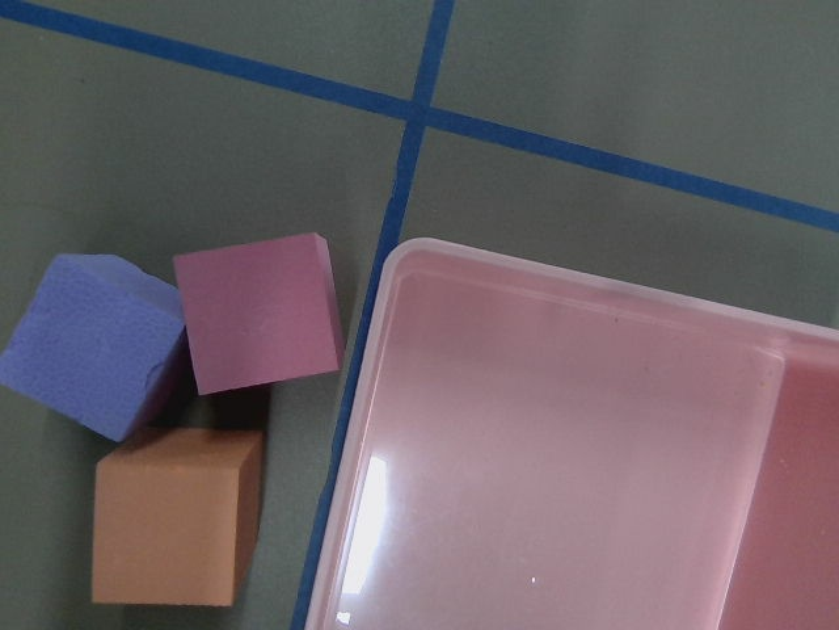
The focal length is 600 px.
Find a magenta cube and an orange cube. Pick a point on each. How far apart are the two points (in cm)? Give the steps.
Magenta cube: pixel (260, 307), depth: about 24.5 cm
Orange cube: pixel (176, 517), depth: about 25.3 cm
Gap in the image plane: about 9.5 cm
Depth gap = 25.3 - 24.5 = 0.8 cm
Total distance = sqrt(gap in the image plane^2 + depth gap^2) = sqrt(9.5^2 + 0.8^2) = 9.5 cm
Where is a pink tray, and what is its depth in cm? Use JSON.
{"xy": [581, 452], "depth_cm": 32.6}
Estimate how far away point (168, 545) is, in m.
0.253
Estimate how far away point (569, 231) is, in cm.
31.7
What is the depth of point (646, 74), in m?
0.314
